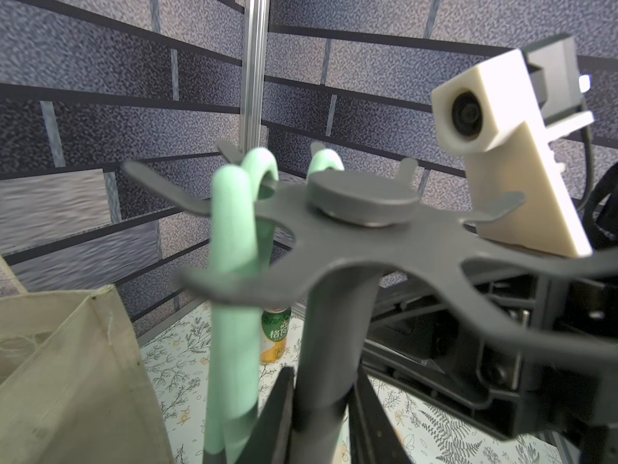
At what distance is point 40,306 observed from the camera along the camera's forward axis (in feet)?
0.52

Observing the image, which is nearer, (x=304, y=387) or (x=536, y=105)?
(x=304, y=387)

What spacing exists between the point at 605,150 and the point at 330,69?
1.446 feet

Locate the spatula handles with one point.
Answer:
(229, 258)

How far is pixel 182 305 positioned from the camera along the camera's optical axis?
59.7 centimetres

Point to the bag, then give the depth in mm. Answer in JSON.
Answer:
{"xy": [44, 362], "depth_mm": 127}

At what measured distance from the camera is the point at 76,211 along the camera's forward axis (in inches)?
14.47

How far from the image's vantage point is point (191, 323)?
53.8 cm

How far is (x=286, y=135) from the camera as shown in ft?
1.89

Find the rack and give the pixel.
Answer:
[364, 229]

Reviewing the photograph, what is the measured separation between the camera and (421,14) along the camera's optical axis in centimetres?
40.1

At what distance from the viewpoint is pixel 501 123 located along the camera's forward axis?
9.8cm

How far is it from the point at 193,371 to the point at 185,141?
38.1 centimetres

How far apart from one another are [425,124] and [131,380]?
0.49 metres

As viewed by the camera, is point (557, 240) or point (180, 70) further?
point (180, 70)

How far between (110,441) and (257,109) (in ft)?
1.81

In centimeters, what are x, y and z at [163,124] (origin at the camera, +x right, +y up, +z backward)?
(-24.0, 16.7, -43.9)

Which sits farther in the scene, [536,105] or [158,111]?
[158,111]

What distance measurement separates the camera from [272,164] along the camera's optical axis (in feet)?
0.26

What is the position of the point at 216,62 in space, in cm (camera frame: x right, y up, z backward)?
(-17.2, 29.6, -49.1)
